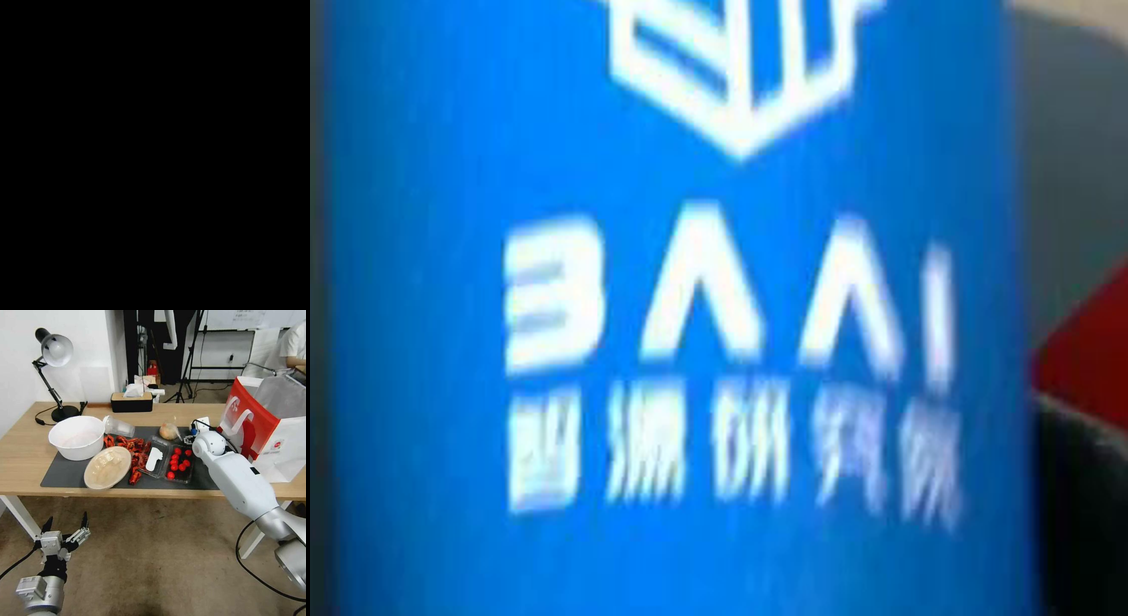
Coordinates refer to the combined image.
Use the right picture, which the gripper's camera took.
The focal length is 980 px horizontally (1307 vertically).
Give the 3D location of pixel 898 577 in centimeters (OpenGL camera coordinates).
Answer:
(1.3, -1.5, -7.8)

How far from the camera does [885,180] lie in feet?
0.28

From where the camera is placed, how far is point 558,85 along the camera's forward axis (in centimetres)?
7.8

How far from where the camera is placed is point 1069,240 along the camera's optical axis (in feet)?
0.67

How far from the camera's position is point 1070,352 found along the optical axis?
0.16 m

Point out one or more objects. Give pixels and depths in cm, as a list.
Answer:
- blue-white paper cup (680, 307): 7.5 cm

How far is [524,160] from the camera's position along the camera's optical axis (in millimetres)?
77

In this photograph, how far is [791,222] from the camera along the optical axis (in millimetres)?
79

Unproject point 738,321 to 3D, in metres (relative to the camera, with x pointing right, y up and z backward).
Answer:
(0.001, -0.001, -0.076)

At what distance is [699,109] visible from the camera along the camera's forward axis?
0.08 meters

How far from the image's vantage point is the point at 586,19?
79 millimetres
